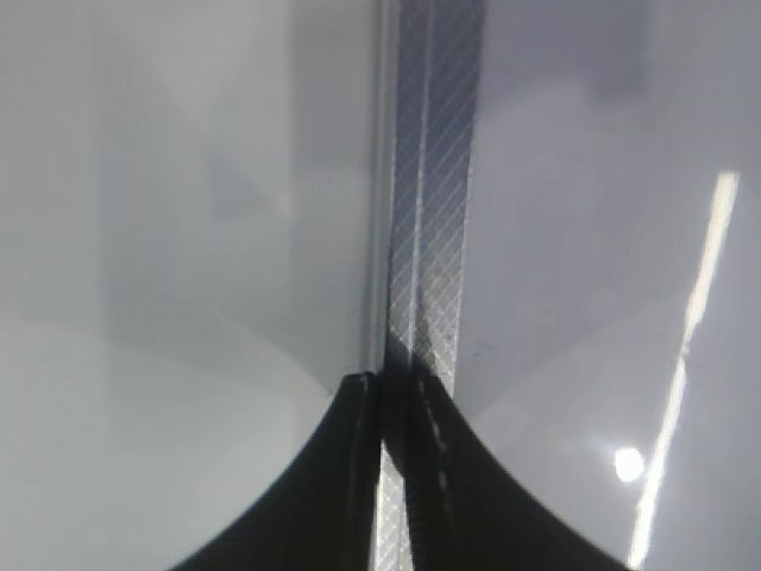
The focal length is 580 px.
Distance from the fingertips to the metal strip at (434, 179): 0.054 m.
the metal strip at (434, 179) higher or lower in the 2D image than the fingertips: Higher.
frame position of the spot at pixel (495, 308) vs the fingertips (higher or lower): Higher.
